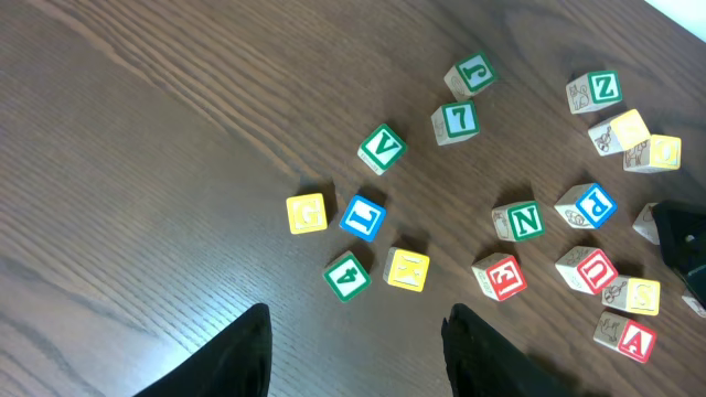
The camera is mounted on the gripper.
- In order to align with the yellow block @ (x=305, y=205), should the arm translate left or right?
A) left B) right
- A)
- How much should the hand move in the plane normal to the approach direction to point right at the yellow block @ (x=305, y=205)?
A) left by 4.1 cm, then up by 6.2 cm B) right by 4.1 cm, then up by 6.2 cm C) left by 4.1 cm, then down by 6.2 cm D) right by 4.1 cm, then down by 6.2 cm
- C)
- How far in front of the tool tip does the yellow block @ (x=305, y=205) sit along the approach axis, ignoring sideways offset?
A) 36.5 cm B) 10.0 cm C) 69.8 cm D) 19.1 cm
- D)
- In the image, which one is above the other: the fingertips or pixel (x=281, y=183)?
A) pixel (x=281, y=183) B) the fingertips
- A)
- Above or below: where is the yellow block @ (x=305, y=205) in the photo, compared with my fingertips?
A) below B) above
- B)
